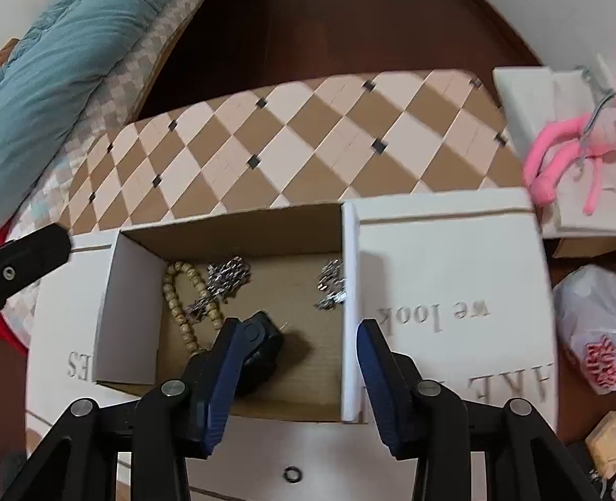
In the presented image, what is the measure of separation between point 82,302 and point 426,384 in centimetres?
35.6

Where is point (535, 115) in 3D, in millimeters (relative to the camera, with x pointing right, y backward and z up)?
(479, -497, 279)

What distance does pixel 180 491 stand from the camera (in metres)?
0.046

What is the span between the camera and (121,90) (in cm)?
47.3

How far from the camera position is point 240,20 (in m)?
1.274

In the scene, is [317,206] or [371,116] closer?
[317,206]

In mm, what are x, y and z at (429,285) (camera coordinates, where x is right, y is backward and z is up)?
(88, -218, -26)

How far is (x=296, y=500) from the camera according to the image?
179mm

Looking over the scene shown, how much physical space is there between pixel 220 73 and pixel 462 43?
3.132 ft

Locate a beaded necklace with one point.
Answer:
(181, 303)

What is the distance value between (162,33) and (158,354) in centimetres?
72.4

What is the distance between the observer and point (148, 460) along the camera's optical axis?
5.1 centimetres

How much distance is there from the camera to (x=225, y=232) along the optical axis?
21.5cm

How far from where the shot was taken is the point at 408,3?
1.053 meters

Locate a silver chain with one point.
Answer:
(225,280)

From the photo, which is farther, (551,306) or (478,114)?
(478,114)

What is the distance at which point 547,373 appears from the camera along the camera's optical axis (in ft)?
0.559

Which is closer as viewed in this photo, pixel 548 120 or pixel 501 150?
pixel 501 150

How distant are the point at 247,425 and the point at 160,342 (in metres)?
0.104
